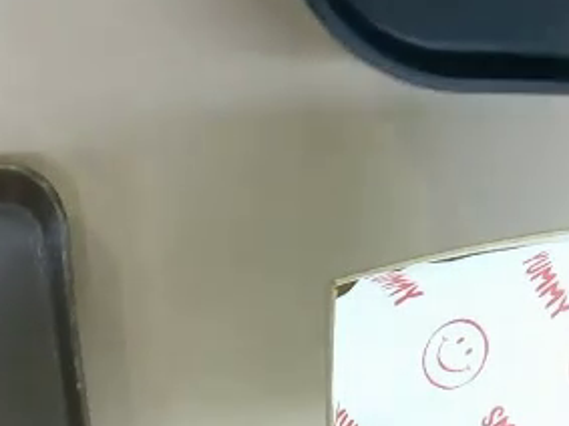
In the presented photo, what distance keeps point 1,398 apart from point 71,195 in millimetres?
116

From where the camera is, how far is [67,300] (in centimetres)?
34.9

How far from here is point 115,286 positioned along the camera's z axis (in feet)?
1.19

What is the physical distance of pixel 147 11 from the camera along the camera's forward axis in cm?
34.9

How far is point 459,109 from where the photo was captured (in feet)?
1.19

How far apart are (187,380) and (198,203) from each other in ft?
0.30

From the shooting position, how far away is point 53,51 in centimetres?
34.8

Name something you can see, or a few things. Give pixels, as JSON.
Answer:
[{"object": "white paper liner", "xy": [565, 406]}]

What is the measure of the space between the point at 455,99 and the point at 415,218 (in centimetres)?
6.5

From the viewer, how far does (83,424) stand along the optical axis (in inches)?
14.16

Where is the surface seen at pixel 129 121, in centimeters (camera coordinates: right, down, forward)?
(-7.7, -4.6, 35.4)

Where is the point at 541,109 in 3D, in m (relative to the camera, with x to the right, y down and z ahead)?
(0.134, -0.057, 0.366)

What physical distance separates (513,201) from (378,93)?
0.09 meters

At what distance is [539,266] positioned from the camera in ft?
0.53

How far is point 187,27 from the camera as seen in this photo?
0.35m
